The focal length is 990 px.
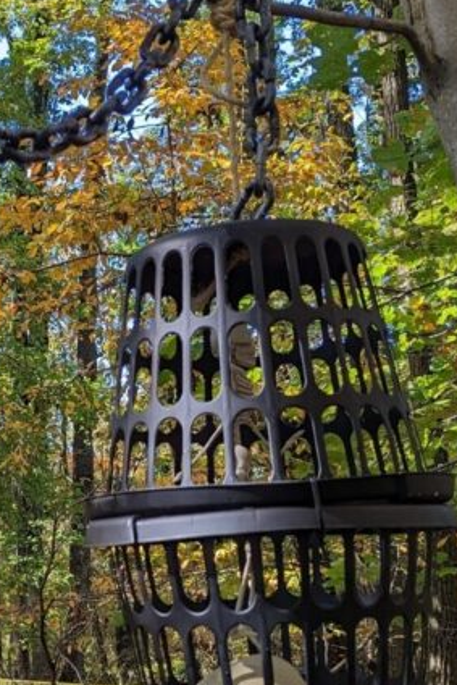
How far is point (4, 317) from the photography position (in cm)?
774

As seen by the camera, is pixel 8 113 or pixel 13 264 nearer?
pixel 13 264

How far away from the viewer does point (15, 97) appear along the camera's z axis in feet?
39.0

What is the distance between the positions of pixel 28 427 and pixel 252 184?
26.1 feet

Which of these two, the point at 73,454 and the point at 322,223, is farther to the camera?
the point at 73,454

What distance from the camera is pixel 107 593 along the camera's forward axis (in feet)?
37.9

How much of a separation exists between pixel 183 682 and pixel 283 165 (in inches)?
188

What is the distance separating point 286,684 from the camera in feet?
4.01

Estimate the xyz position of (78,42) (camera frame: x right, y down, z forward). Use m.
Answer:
(-1.69, -3.38, 10.99)

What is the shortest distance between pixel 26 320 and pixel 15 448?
5.57ft

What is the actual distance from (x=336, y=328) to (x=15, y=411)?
814cm

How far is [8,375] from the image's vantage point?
9275 mm

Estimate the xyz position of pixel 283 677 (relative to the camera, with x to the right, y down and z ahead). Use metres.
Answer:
(0.06, 0.41, 1.24)

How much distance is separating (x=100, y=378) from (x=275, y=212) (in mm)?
4321

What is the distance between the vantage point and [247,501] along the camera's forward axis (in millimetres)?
1071

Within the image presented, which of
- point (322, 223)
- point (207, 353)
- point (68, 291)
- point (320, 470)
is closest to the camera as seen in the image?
point (320, 470)

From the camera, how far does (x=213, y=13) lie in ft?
4.78

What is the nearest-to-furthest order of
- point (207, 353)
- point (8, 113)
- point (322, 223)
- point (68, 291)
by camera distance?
point (322, 223) < point (207, 353) < point (68, 291) < point (8, 113)

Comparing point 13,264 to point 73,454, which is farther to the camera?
point 73,454

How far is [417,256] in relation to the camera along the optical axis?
4.28 m

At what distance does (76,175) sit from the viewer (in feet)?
20.9

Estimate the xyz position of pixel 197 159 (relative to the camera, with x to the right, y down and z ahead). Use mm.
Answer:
(-202, -1166, 6299)

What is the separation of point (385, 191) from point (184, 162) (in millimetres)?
3107
